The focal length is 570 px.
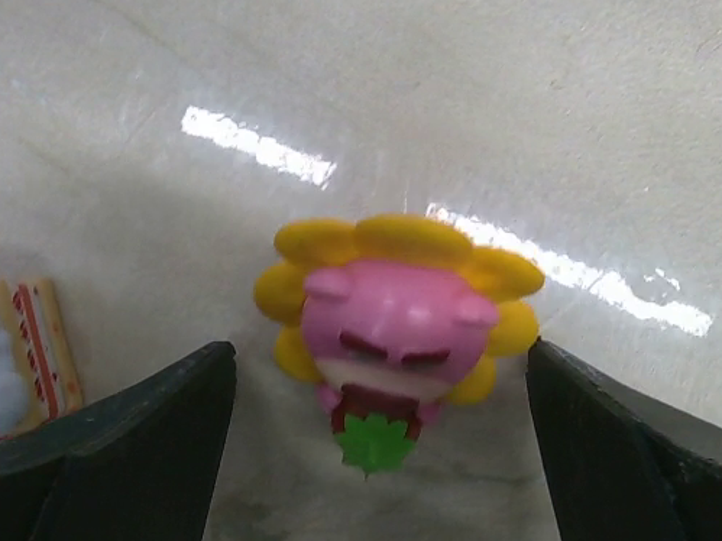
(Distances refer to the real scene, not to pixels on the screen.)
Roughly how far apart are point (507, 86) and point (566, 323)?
0.066 metres

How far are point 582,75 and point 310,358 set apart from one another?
10.6cm

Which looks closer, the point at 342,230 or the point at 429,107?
the point at 342,230

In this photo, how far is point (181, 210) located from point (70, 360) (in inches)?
1.94

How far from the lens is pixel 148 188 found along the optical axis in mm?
156

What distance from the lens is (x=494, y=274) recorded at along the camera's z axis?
0.340ft

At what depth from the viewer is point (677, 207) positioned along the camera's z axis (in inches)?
5.94

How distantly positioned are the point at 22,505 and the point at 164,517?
45mm

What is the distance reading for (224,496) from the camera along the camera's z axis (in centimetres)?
15.2

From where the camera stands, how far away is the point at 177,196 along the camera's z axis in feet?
0.510

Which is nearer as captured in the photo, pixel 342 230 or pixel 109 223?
pixel 342 230

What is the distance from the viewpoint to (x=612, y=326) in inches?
5.91

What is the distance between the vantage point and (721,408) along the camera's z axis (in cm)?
14.8

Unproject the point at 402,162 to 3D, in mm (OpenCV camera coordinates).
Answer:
(11, -29, 154)

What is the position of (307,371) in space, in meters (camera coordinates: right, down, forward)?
(-0.012, 0.022, 0.123)

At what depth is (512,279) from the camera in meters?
0.105

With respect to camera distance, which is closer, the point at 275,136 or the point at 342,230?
the point at 342,230

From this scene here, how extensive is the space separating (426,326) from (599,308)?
2.91 inches

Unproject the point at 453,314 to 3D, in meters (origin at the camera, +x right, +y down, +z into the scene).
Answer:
(0.016, 0.008, 0.100)

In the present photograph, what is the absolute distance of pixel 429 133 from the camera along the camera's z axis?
15.4 centimetres

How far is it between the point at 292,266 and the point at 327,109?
6.2cm
